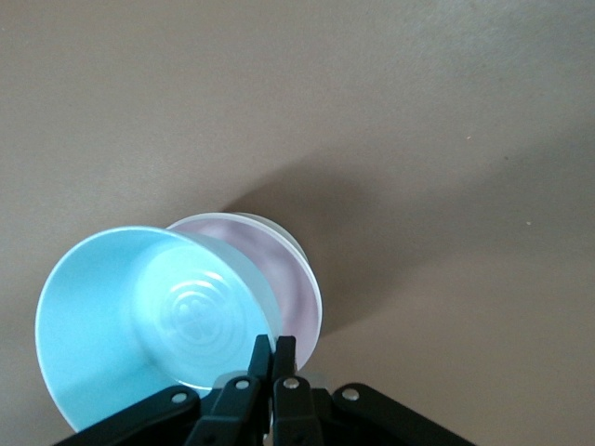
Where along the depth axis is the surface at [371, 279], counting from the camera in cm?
24.9
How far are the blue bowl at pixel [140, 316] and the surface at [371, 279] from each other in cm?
14.8
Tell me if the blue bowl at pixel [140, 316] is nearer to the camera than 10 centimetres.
no
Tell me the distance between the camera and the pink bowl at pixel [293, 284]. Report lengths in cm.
23.2
